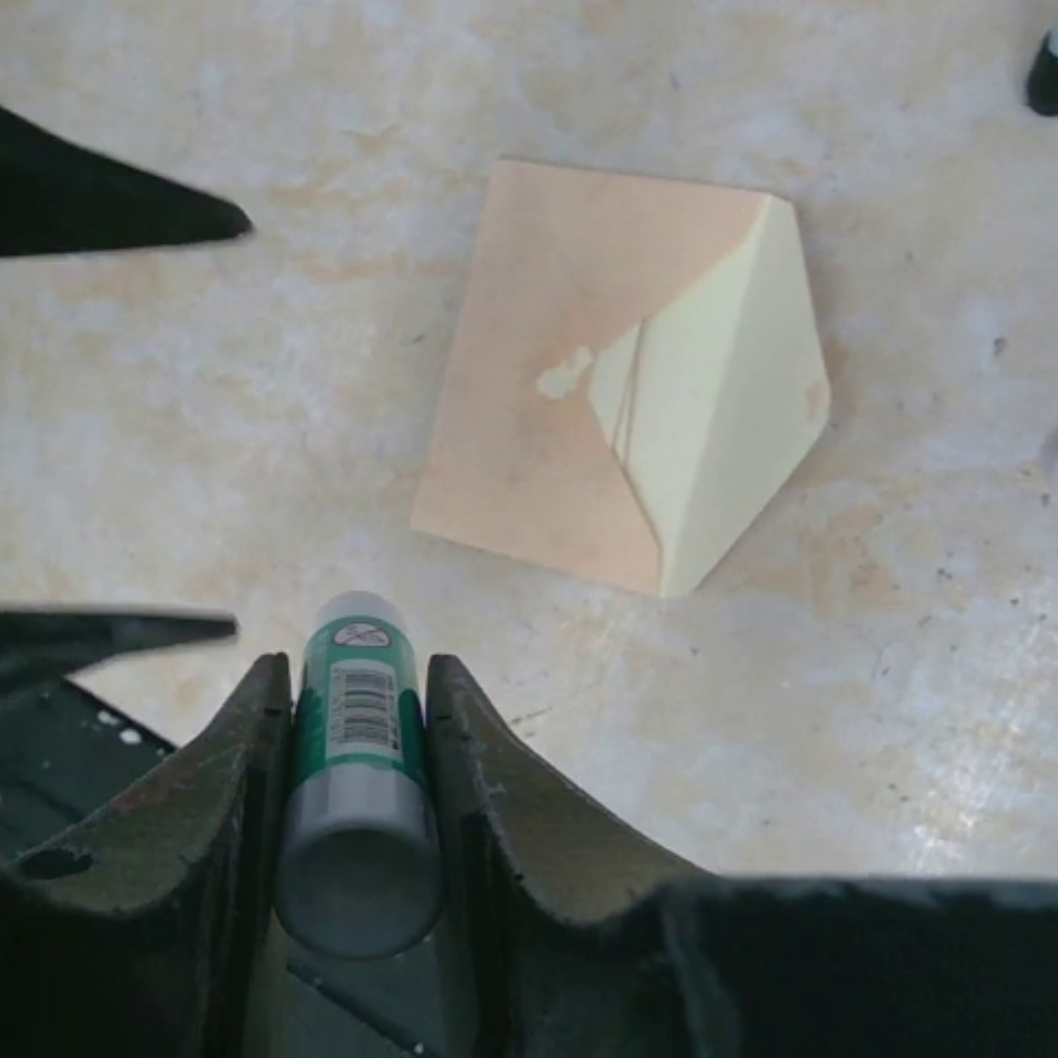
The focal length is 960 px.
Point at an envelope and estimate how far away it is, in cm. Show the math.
Pixel: (629, 428)
Opposite edges: (593, 579), (685, 184)
Span in the image = √((685 − 593)² + (579 − 184)²) = 406 px
Physical span ≈ 16.1 cm
Depth = focal length × physical span ÷ span in the image = 960 × 16.1 ÷ 406 = 38.1 cm
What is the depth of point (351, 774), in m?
0.11
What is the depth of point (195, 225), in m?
0.20
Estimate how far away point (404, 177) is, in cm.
41.9
